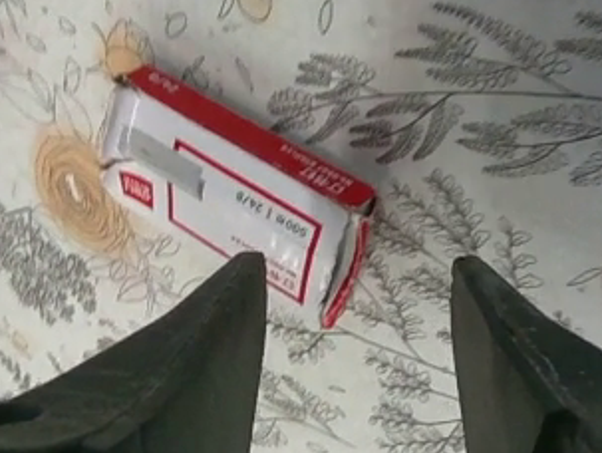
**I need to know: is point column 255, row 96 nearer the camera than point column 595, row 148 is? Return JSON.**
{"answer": false}

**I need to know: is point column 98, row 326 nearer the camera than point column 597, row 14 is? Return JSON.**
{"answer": false}

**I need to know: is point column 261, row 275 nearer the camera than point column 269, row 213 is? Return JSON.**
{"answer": true}

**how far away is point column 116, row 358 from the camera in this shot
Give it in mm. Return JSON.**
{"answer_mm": 96}

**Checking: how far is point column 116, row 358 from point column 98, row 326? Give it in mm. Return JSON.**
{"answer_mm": 181}

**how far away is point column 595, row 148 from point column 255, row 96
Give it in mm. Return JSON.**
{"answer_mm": 80}

